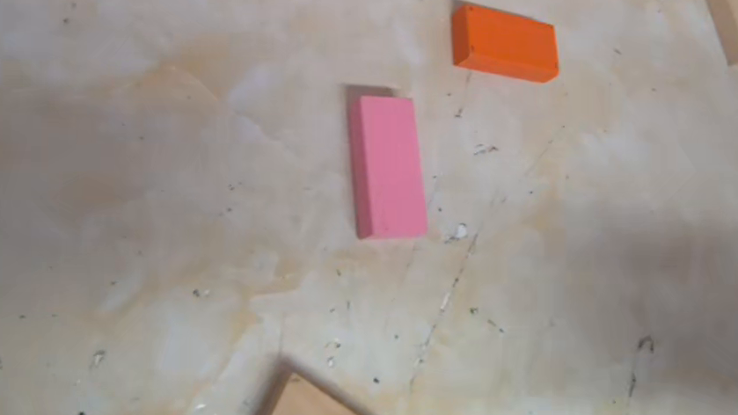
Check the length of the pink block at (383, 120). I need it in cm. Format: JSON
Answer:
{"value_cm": 6.0}
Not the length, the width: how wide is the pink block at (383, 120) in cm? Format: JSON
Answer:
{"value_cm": 3.2}
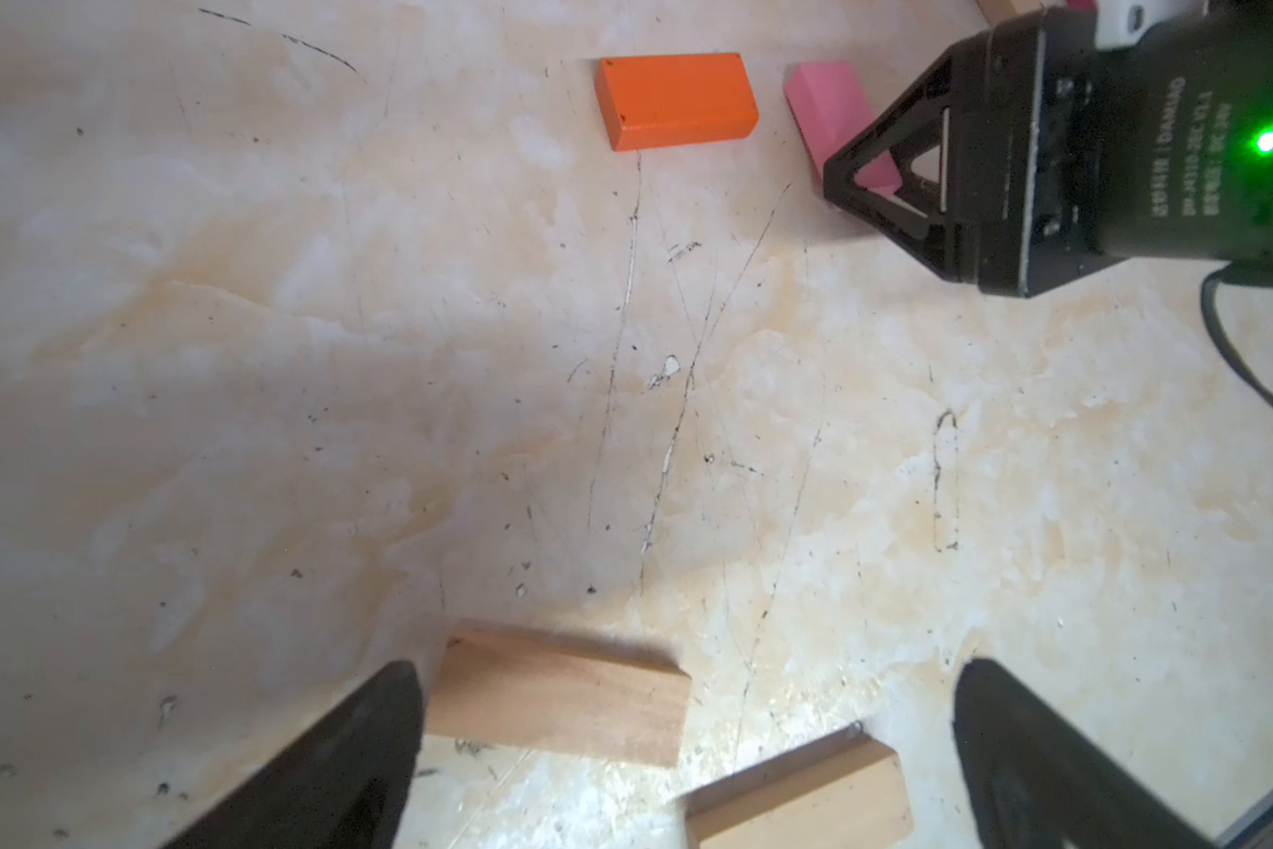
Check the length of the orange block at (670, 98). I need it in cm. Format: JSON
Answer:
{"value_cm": 6.2}
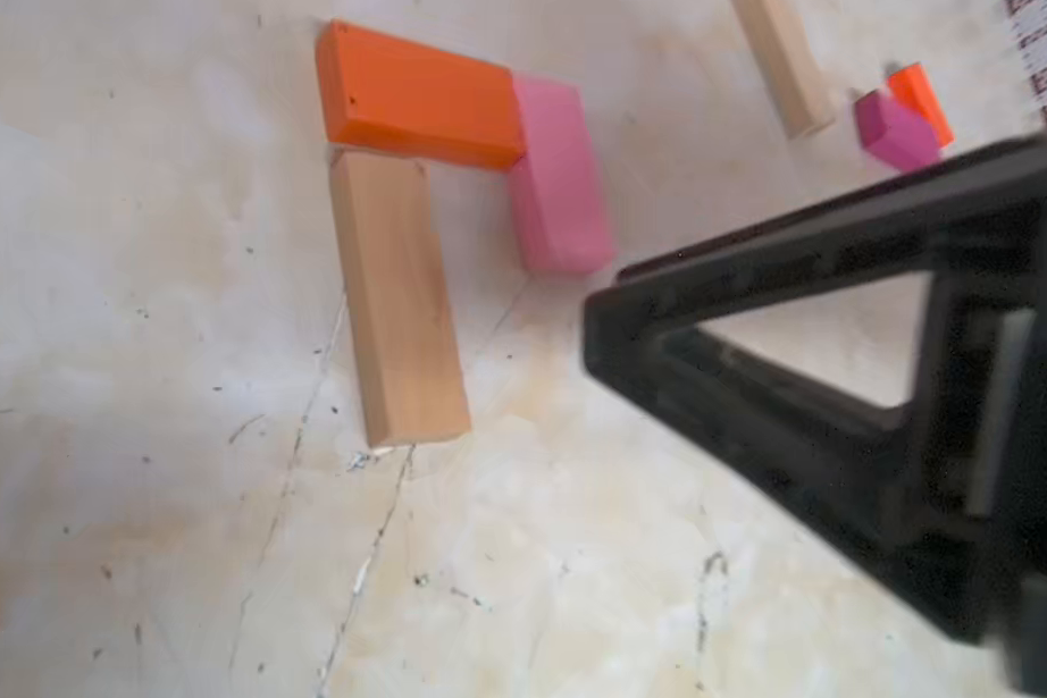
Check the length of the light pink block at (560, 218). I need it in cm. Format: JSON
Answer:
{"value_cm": 6.4}
